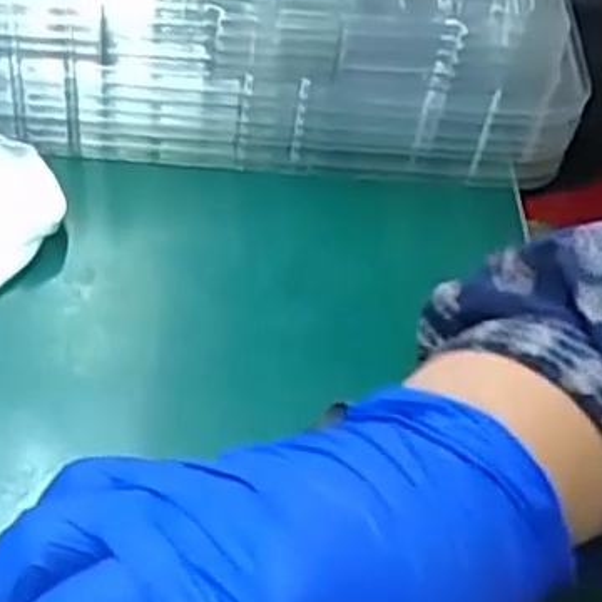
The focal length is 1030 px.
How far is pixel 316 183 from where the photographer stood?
0.41m

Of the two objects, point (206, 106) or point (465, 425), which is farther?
point (206, 106)

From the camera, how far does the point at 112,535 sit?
0.21m

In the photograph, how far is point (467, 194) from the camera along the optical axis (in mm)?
412

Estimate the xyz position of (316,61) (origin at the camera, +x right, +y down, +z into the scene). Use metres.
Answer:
(0.005, -0.086, 0.385)

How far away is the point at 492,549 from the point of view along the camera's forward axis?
22.1cm

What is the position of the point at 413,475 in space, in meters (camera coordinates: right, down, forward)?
(0.025, 0.039, 0.229)

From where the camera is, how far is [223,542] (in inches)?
8.01

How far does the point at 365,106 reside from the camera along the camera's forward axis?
0.38 metres

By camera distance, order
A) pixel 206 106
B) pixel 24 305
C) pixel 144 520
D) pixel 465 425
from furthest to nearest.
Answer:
pixel 206 106, pixel 24 305, pixel 465 425, pixel 144 520

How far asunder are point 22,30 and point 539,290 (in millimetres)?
210

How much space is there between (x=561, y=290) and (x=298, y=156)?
153 mm

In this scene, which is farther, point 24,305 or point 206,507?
point 24,305

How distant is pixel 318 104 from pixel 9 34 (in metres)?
0.12

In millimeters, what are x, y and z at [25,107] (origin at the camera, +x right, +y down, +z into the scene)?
(-103, -72, 384)

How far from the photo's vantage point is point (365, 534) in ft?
0.69

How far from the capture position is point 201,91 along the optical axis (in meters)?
0.38

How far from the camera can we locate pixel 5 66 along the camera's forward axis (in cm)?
37.3

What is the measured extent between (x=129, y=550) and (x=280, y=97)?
0.22 metres

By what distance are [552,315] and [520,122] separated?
138 mm

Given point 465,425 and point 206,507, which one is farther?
point 465,425

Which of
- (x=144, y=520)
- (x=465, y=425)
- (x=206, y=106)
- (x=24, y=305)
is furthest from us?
(x=206, y=106)

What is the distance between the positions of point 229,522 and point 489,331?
0.09 metres
